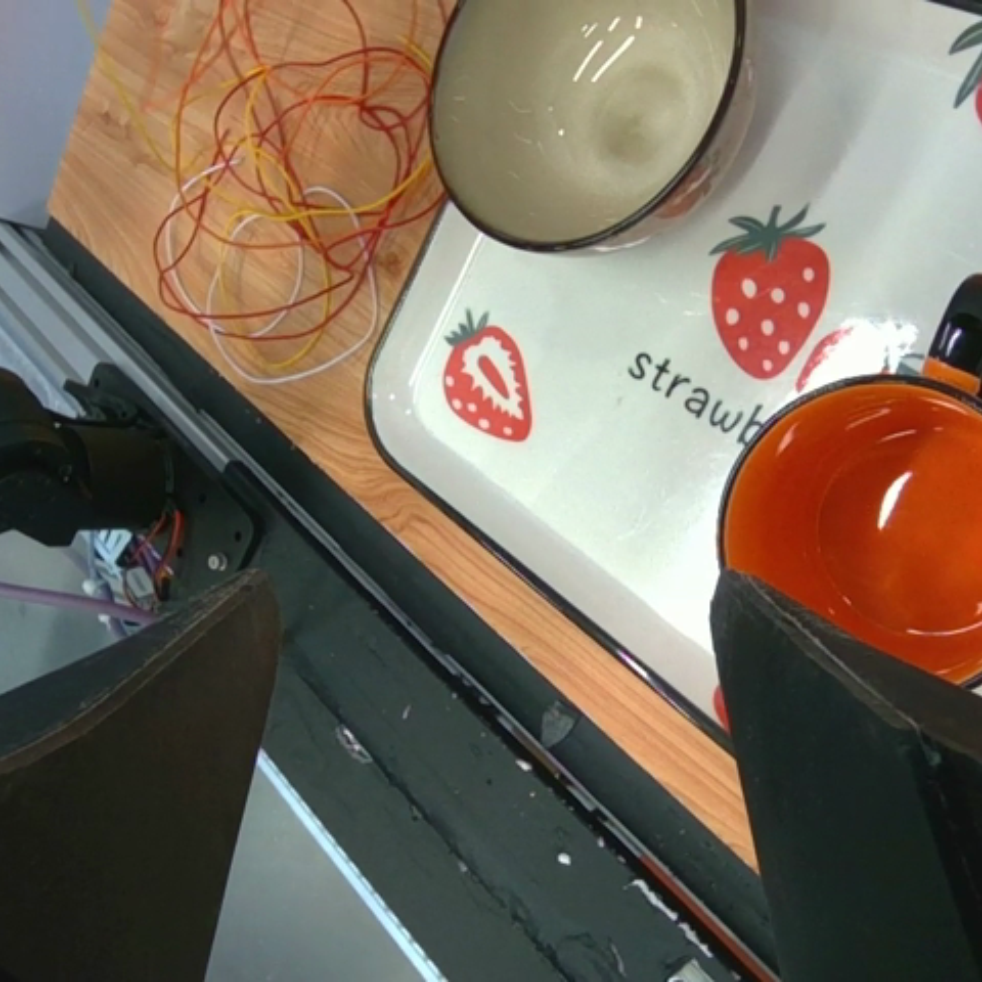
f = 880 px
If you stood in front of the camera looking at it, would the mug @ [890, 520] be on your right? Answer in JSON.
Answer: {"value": "no"}
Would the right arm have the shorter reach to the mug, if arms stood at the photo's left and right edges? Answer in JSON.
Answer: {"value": "yes"}
